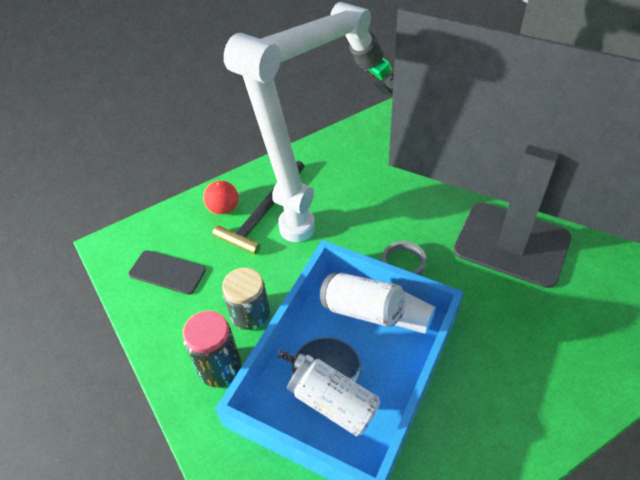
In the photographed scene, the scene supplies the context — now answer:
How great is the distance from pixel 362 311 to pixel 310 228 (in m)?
0.30

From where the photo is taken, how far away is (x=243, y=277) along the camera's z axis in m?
1.12

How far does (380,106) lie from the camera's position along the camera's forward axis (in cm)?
159.1

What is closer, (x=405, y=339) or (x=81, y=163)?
(x=405, y=339)

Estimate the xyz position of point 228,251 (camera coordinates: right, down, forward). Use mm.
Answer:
(-201, 25, 1304)

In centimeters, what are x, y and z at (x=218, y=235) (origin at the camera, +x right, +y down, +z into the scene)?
(-22.4, -1.0, 130.9)

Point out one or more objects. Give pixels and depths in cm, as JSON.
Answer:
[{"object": "monitor", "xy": [518, 137], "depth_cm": 106.9}]

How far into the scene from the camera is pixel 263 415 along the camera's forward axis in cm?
106.2

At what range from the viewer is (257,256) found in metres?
1.29

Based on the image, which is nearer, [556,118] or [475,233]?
[556,118]

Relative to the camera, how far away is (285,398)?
1.08 meters

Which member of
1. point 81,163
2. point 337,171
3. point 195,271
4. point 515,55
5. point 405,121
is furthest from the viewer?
point 81,163

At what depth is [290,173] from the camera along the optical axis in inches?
45.29

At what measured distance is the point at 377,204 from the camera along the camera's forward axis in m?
1.37

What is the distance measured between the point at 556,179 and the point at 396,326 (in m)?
0.41

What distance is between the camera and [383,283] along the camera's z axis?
3.465 feet

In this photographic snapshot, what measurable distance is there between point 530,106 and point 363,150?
1.761ft

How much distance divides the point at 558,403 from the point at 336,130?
84.2cm
